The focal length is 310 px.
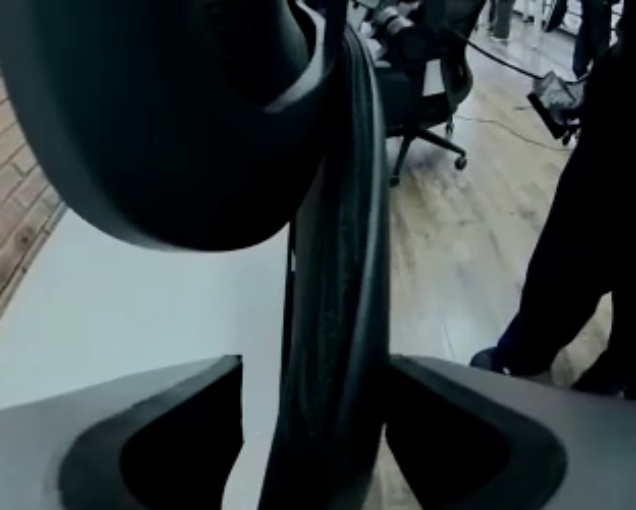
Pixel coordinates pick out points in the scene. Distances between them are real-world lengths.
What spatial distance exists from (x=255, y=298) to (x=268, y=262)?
2.36 inches

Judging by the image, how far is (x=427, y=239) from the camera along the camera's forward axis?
1328mm

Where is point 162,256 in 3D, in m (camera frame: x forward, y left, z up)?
(0.486, 0.260, -0.007)

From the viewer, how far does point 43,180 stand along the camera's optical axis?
628mm

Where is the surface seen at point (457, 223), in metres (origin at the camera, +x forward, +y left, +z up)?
(1.334, -0.641, 0.134)

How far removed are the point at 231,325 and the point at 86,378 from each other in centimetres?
23.0

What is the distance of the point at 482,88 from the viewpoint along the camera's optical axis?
2.008 m

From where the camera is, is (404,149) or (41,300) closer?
(41,300)

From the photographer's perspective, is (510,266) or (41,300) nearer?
(41,300)

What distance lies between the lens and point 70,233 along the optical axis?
1.950ft

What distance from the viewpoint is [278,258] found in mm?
436

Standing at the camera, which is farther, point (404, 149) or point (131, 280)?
point (404, 149)

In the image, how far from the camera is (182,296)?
1.400 feet

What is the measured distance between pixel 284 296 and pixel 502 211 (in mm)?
1315

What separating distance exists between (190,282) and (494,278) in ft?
3.706

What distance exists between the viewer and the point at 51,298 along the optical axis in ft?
1.564

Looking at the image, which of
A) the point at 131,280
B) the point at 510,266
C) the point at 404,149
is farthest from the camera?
the point at 404,149

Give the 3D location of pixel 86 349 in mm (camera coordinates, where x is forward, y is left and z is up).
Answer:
(396, 340, -151)

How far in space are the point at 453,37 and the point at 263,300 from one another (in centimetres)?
127.6

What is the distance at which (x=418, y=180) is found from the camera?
1554mm

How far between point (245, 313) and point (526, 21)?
481.1 centimetres

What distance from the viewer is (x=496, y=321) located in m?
1.037

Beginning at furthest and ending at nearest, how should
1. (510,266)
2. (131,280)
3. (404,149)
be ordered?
(404,149), (510,266), (131,280)
